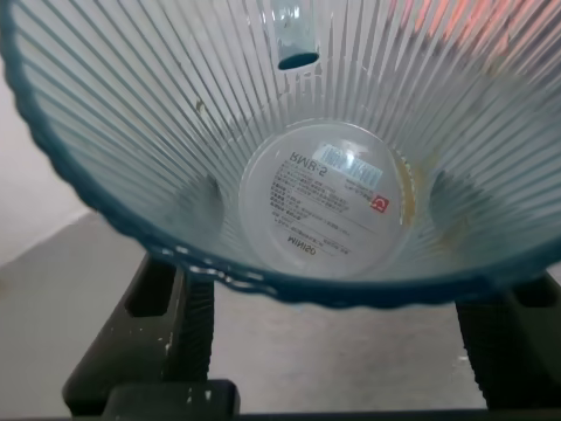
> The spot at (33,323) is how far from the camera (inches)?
About 32.1 in.
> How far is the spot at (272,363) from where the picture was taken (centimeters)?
About 44.6 cm.
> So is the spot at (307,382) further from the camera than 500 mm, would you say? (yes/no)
No.
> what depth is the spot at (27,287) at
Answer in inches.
About 35.0 in.
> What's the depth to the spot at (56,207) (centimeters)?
About 79.9 cm.
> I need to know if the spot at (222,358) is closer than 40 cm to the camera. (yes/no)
No.
